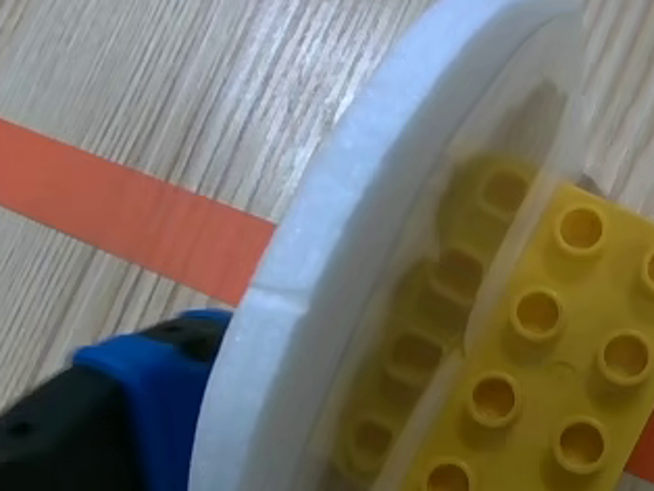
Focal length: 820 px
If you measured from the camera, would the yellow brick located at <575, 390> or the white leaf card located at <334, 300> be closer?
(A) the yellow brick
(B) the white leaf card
B

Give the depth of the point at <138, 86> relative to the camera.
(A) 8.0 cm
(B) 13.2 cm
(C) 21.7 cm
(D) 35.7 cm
C

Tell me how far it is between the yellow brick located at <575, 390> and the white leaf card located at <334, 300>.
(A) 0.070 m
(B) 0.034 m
A

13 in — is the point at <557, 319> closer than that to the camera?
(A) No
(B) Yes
B

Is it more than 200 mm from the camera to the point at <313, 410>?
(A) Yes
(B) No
B

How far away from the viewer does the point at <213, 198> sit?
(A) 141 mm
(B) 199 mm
B

